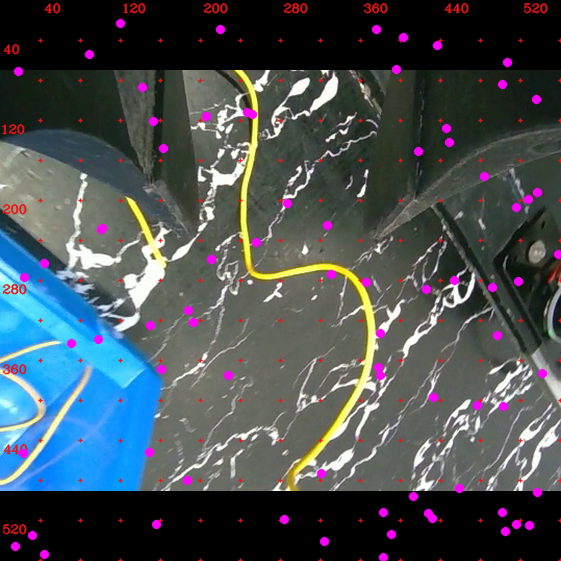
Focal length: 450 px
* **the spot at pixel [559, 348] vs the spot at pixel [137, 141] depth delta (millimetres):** 384
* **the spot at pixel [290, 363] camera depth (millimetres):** 316
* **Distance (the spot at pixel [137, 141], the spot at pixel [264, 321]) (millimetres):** 227
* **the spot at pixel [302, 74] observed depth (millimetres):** 267
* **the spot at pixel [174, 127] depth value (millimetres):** 107
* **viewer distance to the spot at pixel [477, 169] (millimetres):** 88
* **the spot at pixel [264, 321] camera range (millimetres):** 298
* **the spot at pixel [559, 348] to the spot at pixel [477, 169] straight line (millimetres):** 453
